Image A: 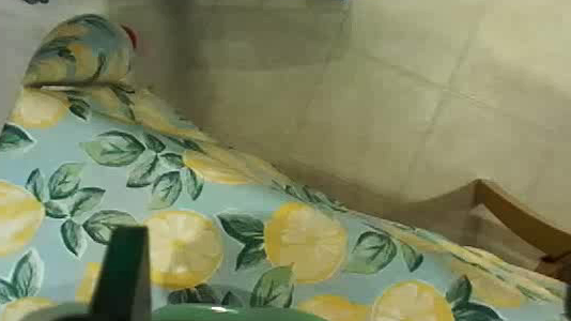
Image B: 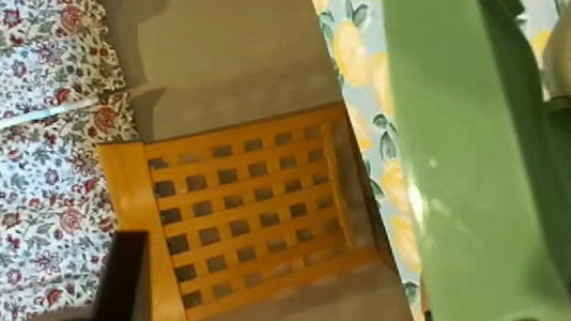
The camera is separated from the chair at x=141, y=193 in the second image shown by 1.60 meters.
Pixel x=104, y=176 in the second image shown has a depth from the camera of 1.71 meters.
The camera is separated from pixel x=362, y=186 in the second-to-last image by 1.41 meters.
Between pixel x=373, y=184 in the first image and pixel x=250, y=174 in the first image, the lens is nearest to pixel x=250, y=174 in the first image.
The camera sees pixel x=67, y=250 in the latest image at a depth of 1.66 meters.
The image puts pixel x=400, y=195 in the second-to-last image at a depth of 1.42 meters.
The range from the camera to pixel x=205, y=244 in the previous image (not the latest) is 0.72 meters.
